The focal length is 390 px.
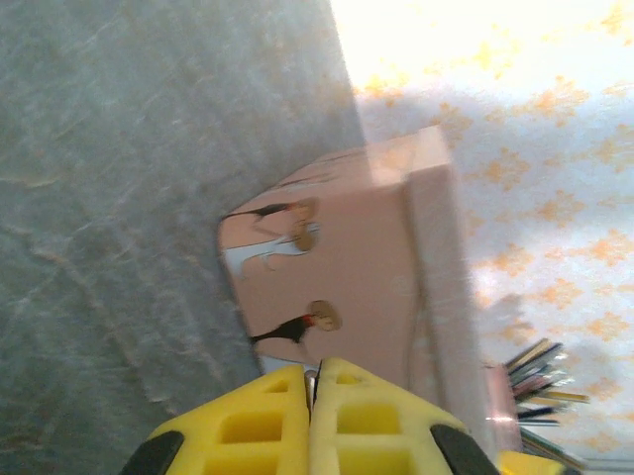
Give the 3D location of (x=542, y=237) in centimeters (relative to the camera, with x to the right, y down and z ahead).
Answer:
(31.7, -0.1, 53.2)

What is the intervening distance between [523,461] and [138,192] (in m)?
0.273

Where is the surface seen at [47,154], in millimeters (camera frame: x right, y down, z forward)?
(-59, -19, 86)

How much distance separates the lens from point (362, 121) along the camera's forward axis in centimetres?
49.5

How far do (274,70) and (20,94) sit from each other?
0.162 metres

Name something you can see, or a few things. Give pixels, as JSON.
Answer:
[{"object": "key", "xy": [311, 375]}]

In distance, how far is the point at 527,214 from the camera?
1.700 ft

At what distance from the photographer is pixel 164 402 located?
0.355 ft

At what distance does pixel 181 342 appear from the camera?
0.118 metres

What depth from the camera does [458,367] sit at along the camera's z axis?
127 millimetres

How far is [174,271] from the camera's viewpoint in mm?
120

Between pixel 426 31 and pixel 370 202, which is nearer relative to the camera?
pixel 370 202

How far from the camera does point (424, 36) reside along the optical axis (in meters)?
0.432

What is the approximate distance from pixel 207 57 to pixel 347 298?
111 mm

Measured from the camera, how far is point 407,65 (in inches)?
17.80

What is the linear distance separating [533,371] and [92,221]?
428 millimetres

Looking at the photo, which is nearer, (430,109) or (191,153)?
(191,153)

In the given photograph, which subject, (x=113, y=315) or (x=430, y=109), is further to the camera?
(x=430, y=109)
